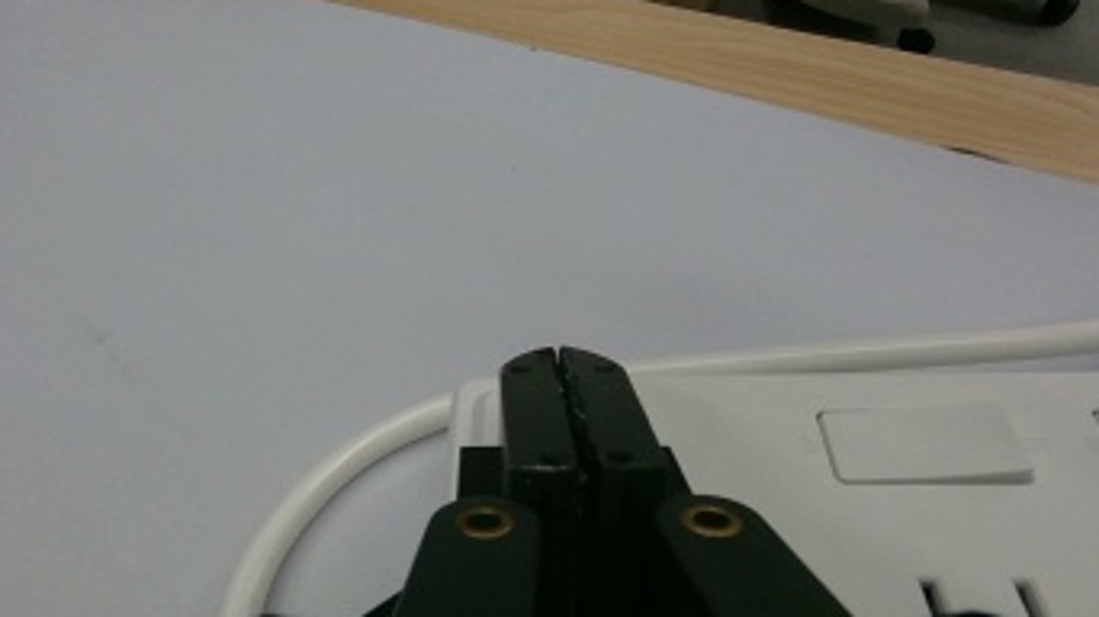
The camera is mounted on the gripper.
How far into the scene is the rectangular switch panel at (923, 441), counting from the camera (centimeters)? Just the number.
11.1
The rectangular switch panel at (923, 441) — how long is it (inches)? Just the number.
1.2
